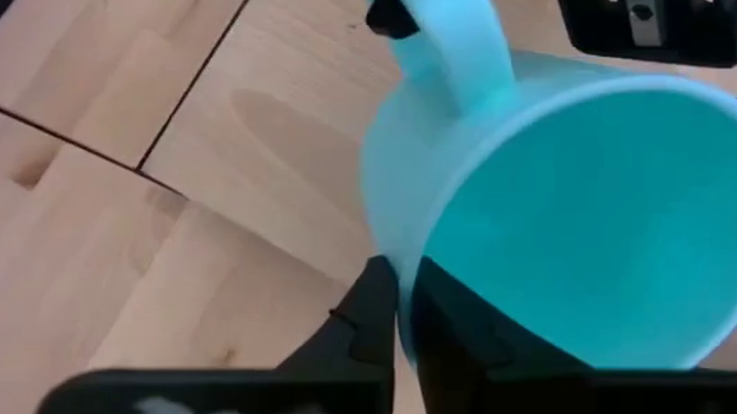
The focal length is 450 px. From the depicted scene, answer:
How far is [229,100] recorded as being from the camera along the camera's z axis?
0.804ft

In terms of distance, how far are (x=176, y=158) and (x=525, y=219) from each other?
18.4 centimetres

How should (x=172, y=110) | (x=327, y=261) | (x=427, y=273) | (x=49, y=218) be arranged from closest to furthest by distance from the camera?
(x=427, y=273) < (x=327, y=261) < (x=172, y=110) < (x=49, y=218)

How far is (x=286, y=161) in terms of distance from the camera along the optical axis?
0.793 ft

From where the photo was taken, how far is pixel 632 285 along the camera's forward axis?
128 millimetres

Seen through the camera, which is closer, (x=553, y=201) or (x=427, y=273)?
(x=427, y=273)

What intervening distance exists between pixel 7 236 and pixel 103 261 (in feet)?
0.211

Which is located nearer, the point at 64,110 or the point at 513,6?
the point at 513,6

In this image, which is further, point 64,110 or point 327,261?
point 64,110

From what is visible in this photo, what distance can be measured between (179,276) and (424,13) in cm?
24.1

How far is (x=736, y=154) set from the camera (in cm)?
10.3

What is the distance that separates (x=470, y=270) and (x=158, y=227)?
0.691ft

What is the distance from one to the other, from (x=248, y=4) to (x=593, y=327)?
23.6cm

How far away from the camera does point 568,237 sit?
14.3 centimetres

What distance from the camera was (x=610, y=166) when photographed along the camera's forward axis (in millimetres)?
131

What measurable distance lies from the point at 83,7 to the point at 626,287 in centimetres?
35.4

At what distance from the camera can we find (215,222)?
28.0 cm

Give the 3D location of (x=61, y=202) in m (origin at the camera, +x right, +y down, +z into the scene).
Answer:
(-0.196, -0.003, 0.278)

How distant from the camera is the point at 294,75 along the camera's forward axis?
0.248 m

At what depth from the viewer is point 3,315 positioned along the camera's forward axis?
26.9 cm

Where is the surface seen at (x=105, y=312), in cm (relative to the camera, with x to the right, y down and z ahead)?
(-16.2, 6.5, 27.1)

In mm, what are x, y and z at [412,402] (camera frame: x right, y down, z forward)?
(26, 116, 269)

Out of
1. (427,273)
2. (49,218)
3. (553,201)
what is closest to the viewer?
(427,273)
